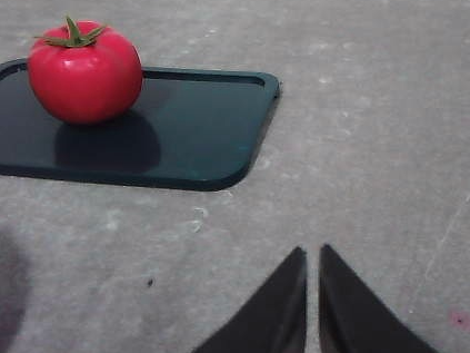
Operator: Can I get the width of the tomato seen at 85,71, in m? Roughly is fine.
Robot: approx. 0.08 metres
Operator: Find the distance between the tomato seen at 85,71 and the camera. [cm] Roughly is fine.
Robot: approx. 35 centimetres
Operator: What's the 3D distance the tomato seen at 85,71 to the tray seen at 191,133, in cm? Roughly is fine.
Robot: approx. 8 centimetres
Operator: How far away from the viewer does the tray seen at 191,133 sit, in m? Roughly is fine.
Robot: approx. 0.38 metres
